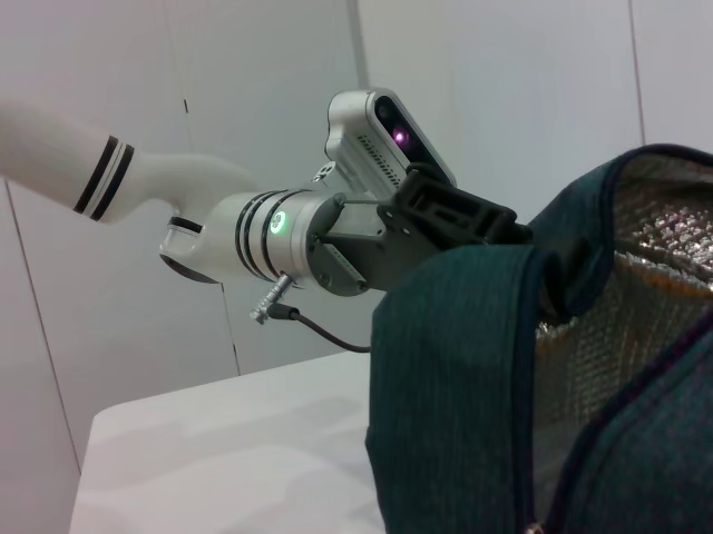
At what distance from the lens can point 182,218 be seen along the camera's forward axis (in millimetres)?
457

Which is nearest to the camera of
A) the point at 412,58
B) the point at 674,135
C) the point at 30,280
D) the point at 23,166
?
the point at 23,166

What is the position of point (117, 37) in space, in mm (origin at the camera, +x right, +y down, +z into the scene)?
(-483, -455, 1335)

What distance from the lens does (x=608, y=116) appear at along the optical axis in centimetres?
68.4

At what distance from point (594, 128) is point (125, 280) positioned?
1.041 metres

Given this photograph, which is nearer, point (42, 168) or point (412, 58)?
point (42, 168)

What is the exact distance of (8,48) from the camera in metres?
1.311

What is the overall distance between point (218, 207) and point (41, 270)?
43.29 inches

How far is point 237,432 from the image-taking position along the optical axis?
1.928 feet

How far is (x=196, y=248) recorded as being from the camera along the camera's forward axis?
1.456 feet

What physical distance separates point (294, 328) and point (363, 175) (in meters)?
1.129

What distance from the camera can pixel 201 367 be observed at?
58.30 inches

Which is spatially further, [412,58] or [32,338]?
[32,338]

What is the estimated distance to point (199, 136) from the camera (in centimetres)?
138.9

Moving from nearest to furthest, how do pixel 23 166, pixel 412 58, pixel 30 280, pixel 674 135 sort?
1. pixel 23 166
2. pixel 674 135
3. pixel 412 58
4. pixel 30 280

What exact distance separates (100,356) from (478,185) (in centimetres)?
90.6

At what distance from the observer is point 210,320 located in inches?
57.77

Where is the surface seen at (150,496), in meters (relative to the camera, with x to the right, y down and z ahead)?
(-0.156, 0.167, 0.498)

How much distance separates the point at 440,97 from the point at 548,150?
283mm

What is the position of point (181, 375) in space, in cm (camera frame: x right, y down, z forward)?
(-39.9, 23.2, 147.5)

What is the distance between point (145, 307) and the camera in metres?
1.437

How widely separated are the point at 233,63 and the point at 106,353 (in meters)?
0.659

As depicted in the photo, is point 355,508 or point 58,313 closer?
point 355,508
